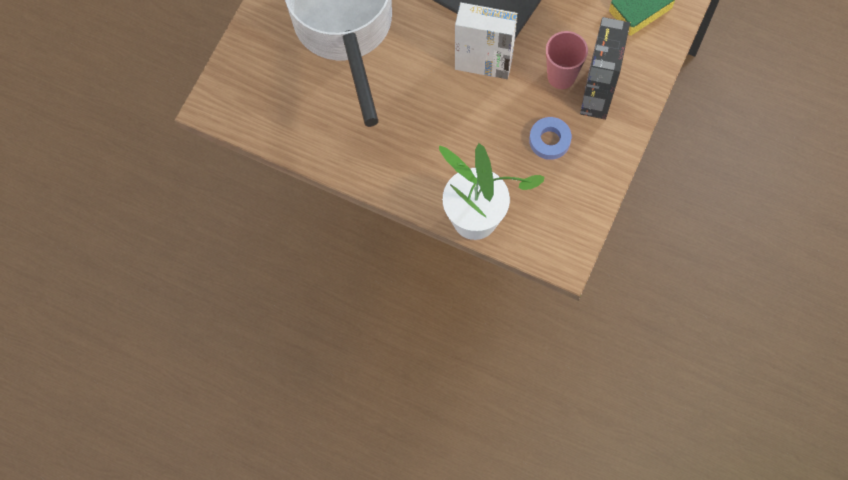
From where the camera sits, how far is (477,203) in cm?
180.4

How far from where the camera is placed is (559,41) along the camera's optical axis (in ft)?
6.242

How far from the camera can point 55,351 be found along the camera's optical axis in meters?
2.733

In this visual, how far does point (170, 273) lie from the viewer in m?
2.784

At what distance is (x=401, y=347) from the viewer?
2.719 m

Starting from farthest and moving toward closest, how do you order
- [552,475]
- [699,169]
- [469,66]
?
[699,169] > [552,475] > [469,66]

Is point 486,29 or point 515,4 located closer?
point 486,29

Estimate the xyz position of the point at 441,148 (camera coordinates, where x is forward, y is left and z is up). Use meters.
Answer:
(1.678, -0.024, 0.127)

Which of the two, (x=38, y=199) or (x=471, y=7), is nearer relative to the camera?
(x=471, y=7)

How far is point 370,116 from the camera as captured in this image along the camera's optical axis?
1.812 metres

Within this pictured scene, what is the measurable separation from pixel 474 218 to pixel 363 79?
27.5cm

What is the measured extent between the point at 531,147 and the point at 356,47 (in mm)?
317

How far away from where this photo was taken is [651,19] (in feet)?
6.483

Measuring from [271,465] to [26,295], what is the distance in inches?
27.39

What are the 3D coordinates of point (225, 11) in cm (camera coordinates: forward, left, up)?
(298.9, 49.0, 56.4)

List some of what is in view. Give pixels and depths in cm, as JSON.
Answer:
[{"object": "box", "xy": [484, 40], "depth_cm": 185.2}]

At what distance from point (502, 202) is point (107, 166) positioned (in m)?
1.378

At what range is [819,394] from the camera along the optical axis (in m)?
2.667
